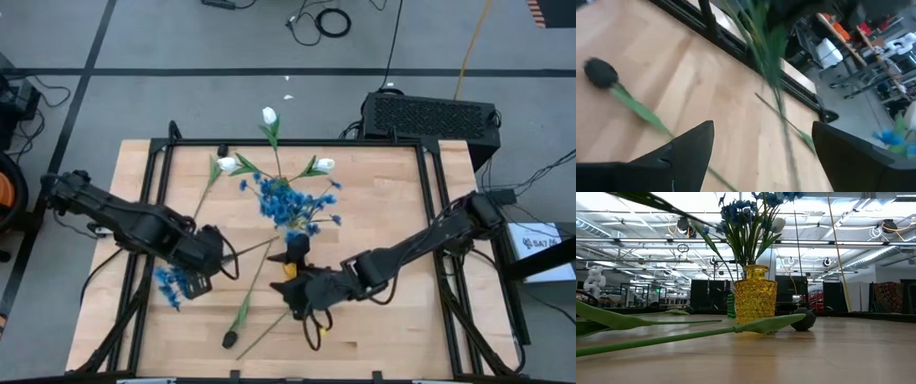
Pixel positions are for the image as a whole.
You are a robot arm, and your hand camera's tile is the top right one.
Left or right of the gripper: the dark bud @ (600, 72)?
Left
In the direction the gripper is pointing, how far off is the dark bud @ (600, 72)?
14.8 cm
